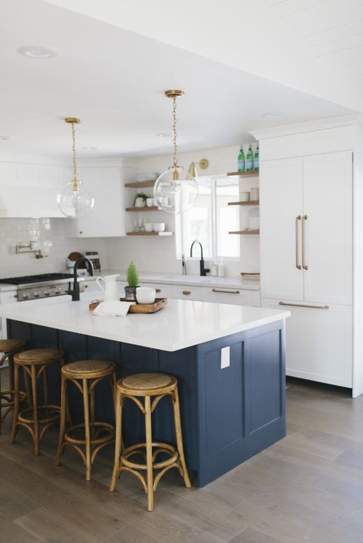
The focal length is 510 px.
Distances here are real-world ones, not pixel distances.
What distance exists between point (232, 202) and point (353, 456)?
3295 millimetres

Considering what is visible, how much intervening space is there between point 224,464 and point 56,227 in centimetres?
458

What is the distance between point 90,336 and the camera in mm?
3801

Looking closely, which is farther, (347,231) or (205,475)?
(347,231)

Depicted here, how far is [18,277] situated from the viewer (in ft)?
21.1

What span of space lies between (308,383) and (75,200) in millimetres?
2792

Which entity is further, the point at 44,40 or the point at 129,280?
the point at 129,280

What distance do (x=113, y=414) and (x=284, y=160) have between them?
2.76 meters

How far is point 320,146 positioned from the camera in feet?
14.8

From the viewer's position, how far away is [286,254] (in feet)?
16.0

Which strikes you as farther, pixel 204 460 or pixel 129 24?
pixel 204 460

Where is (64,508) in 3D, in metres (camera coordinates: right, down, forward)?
(-0.65, 1.32, 2.87)

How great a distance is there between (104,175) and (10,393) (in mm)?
3371

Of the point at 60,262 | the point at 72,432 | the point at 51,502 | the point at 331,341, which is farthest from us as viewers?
the point at 60,262

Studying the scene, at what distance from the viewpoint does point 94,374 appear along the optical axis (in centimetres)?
323

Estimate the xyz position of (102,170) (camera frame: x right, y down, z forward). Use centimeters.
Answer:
(-104, -132, 670)

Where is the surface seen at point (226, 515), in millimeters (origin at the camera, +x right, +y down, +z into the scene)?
(239, 1305, 2750)

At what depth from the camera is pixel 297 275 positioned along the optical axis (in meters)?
4.80

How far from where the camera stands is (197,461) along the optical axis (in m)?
3.05

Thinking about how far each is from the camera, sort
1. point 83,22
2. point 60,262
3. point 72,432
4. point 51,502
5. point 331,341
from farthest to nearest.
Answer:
point 60,262
point 331,341
point 72,432
point 51,502
point 83,22

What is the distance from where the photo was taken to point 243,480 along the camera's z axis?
10.2 ft

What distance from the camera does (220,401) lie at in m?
3.18

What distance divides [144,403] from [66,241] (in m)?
4.22
